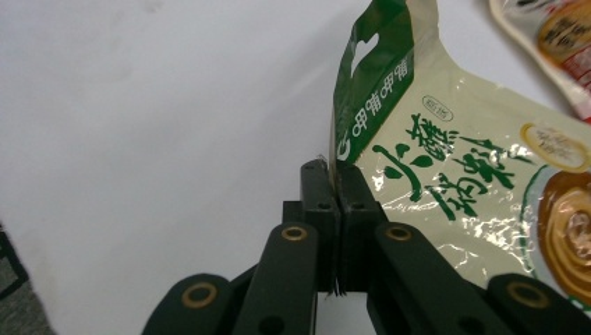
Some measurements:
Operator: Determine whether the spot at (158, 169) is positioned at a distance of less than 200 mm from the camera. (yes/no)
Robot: Yes
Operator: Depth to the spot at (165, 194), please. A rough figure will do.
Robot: 140 mm
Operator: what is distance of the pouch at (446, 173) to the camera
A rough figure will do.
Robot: 140 mm
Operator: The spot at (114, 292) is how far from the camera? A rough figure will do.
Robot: 122 mm
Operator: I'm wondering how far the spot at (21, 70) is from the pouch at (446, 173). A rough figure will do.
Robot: 234 mm
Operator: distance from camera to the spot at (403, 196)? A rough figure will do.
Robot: 125 mm
